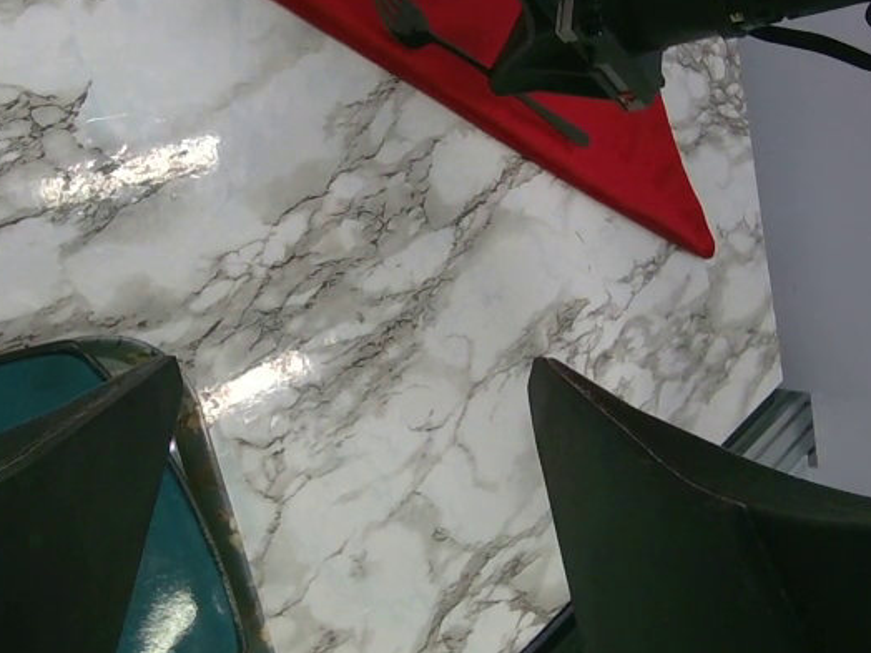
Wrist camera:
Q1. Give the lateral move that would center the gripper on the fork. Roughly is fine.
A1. 19 millimeters right.

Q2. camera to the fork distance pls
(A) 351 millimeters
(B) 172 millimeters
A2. A

